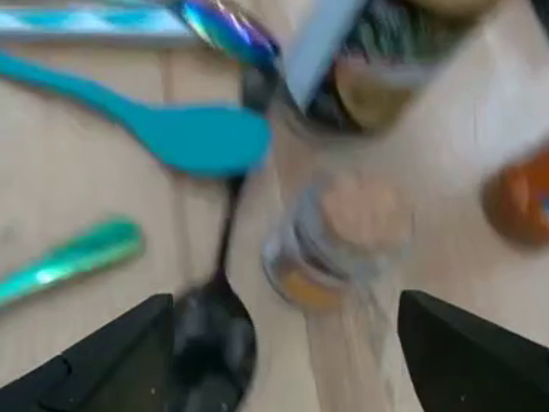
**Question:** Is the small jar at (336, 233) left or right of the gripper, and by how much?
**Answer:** 0.019 m right to line up with the small jar at (336, 233).

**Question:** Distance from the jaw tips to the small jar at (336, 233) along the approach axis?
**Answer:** About 0.037 m along the axis.

